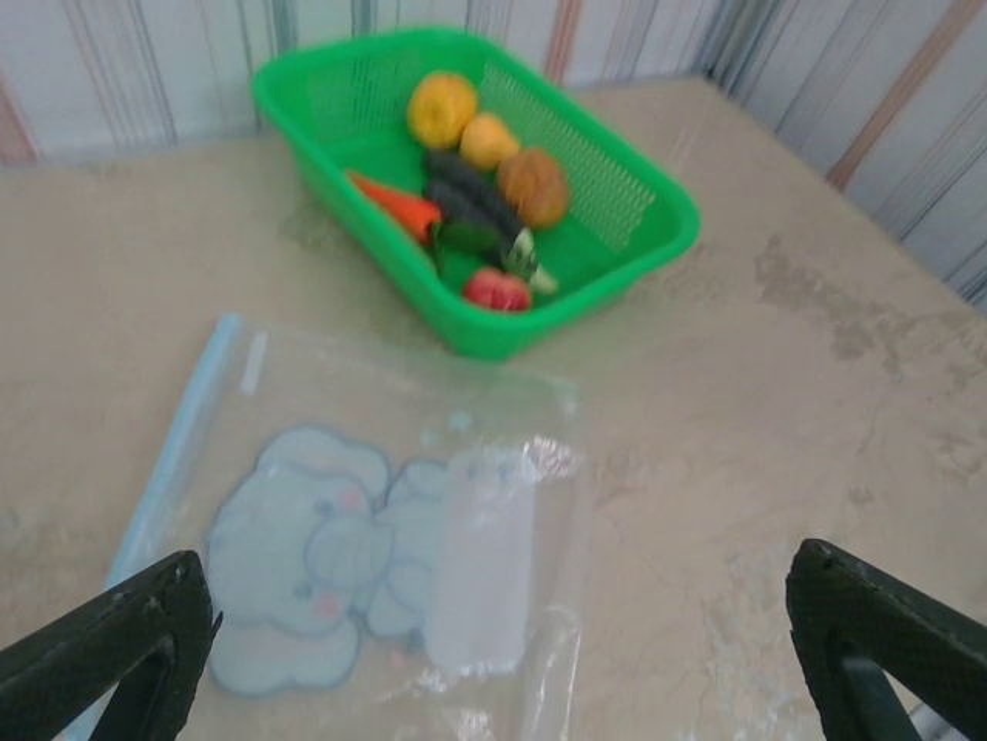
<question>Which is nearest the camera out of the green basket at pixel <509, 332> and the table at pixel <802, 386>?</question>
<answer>the green basket</answer>
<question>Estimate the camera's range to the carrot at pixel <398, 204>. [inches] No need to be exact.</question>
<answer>about 21 inches</answer>
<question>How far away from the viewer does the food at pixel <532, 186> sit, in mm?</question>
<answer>about 564 millimetres</answer>
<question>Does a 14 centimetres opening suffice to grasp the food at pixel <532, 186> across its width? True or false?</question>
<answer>true</answer>
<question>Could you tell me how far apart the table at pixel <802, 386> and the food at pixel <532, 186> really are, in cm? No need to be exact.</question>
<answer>about 31 centimetres</answer>
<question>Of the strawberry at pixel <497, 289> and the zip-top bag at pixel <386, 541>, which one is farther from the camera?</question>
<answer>the strawberry</answer>
